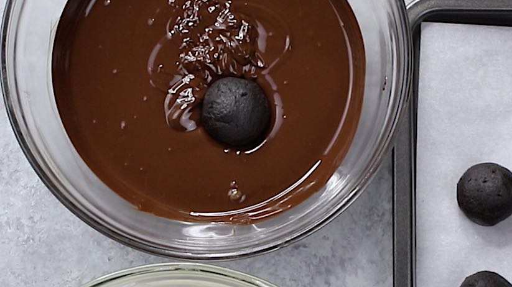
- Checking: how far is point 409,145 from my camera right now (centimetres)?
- 69.0 centimetres
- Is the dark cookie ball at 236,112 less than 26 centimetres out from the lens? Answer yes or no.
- no
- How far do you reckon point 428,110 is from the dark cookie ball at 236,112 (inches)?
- 3.7 inches
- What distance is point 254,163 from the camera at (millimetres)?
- 665 millimetres
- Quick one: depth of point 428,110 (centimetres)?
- 69.4 centimetres
